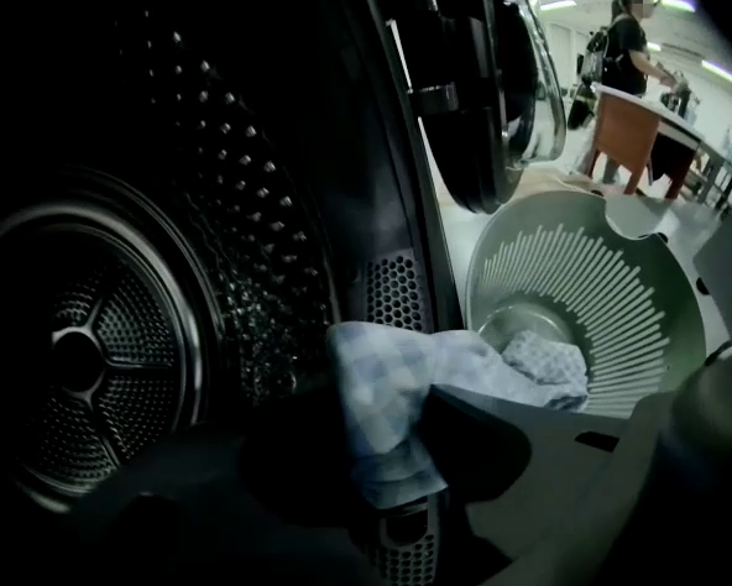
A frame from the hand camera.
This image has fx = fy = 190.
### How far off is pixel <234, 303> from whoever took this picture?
32.9 centimetres

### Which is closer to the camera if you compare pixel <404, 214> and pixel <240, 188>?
pixel <404, 214>

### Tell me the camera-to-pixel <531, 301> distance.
34.2 centimetres

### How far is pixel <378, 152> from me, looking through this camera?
9.7 centimetres

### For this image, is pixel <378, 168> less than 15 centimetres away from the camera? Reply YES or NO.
YES

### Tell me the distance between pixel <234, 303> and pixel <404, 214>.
36.1 centimetres

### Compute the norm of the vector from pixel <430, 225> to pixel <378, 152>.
5.8 centimetres

